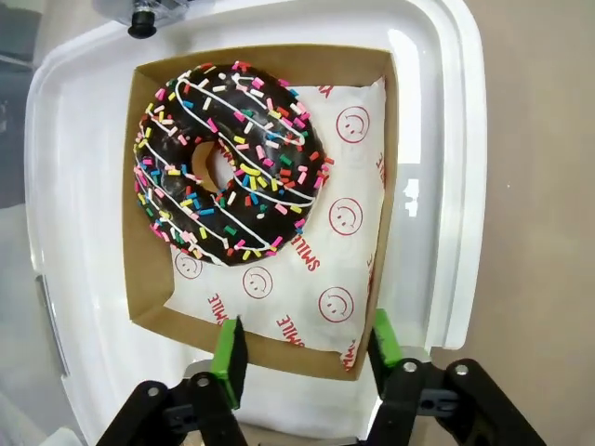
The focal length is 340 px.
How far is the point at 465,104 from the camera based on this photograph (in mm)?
121

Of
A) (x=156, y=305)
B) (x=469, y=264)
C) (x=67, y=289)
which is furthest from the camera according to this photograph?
(x=67, y=289)

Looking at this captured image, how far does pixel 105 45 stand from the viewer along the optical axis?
0.169 m

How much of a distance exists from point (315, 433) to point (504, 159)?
194mm

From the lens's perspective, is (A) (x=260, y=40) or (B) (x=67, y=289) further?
(B) (x=67, y=289)

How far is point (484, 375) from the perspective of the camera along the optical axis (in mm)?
88

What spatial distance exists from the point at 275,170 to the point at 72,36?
0.760ft

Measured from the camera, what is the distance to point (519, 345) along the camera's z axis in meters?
0.152

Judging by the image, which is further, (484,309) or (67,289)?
(67,289)

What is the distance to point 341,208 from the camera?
16.2cm

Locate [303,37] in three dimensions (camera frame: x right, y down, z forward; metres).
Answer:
(0.003, -0.095, 0.149)

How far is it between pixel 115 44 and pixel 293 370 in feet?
0.710

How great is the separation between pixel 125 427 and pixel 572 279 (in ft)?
0.694

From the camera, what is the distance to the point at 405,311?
0.513ft

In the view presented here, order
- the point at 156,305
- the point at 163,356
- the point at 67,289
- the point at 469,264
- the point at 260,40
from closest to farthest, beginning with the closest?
1. the point at 469,264
2. the point at 260,40
3. the point at 156,305
4. the point at 163,356
5. the point at 67,289

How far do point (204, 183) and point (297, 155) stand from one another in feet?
0.167

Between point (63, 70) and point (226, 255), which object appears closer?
point (226, 255)

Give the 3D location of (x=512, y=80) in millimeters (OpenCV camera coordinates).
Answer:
(108, -74, 133)

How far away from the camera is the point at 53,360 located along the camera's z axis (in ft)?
0.810

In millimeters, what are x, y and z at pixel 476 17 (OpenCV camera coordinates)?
(93, -109, 131)

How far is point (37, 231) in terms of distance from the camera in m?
0.214

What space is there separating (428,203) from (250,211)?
79 mm

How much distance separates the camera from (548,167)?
0.135 metres
